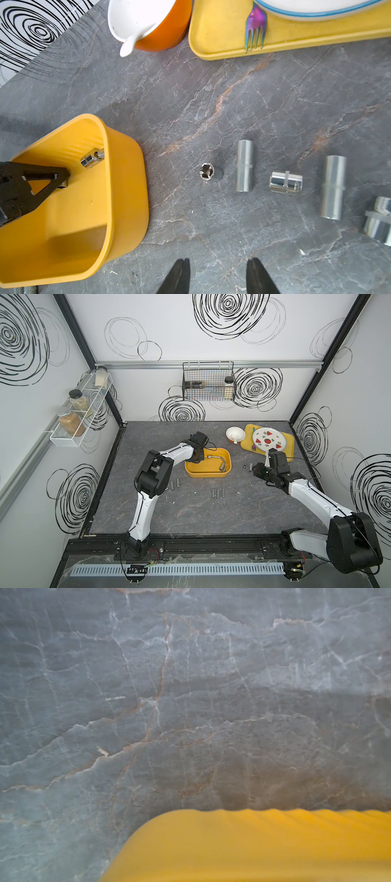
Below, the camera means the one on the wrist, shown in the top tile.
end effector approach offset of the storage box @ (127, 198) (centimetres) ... 9.6
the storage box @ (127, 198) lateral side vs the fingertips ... left
